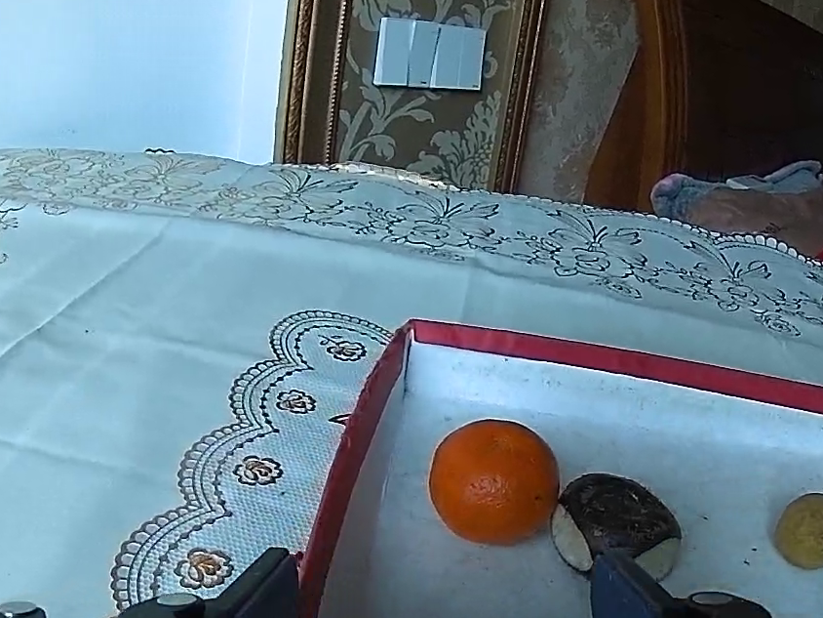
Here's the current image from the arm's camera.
Query: If you're looking at the orange near (495, 482) in the image and want to look at the small tan fruit near (812, 531) next, which way do you shift your gaze, left or right? Format: JSON
Result: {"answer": "right"}
Query: Pushing the small tan fruit near (812, 531) over toward the dark brown fruit near (617, 524): right or left, camera view? Format: JSON
Result: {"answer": "left"}
Query: With the gripper at the image centre, which of its sides is less likely to bump the dark brown fruit near (617, 524), left or right? Format: JSON
Result: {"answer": "left"}
